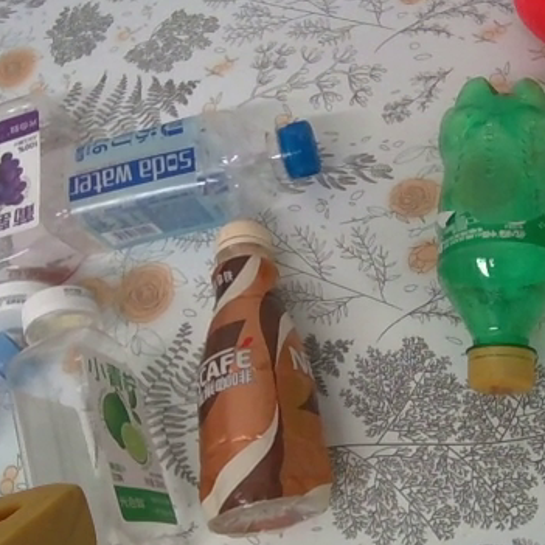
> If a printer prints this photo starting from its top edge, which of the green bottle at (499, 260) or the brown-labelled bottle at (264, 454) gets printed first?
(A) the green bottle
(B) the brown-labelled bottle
(A)
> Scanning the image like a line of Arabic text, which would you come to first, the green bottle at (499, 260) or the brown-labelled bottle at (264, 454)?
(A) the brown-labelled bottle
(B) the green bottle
(B)
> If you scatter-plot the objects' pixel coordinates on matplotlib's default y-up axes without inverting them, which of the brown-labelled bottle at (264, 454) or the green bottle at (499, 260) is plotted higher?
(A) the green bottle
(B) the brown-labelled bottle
(B)
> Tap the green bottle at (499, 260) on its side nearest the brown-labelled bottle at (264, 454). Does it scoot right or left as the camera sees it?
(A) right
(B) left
(A)
